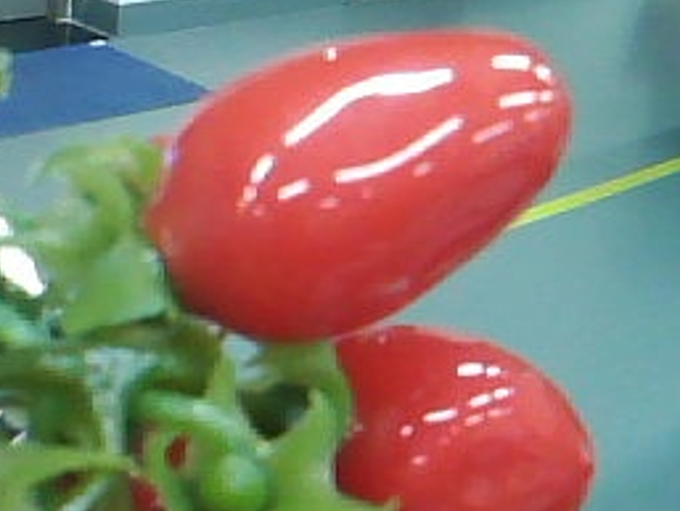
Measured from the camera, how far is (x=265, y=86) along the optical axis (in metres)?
0.107

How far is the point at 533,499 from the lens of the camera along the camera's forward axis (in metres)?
0.122

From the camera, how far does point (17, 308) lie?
9.6 cm

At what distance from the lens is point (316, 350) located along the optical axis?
0.105 meters

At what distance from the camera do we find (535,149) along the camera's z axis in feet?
0.369

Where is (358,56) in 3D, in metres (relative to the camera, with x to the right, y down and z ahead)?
(0.001, -0.016, 0.111)

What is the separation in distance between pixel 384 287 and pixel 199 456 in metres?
0.022

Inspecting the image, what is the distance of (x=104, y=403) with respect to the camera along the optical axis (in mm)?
95

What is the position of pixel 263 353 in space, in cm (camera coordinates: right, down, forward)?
(-0.6, 0.8, 10.2)

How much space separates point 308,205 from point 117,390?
2.0 cm

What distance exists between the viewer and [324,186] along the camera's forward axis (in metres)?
0.100

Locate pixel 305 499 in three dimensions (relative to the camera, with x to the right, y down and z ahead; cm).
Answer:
(-0.2, 1.8, 9.7)

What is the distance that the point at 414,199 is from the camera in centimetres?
10.4

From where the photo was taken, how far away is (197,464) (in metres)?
0.094
